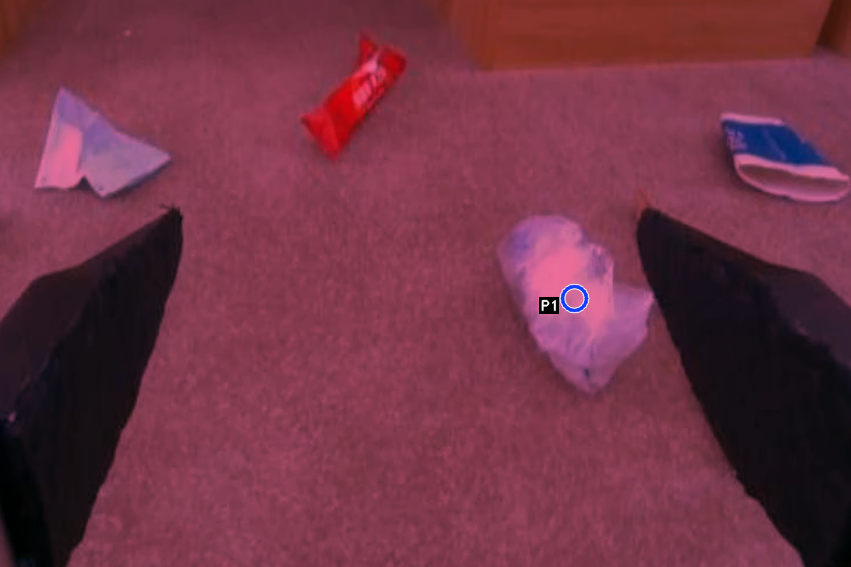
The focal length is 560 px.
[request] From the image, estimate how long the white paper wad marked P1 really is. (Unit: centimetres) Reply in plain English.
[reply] around 12.7 cm
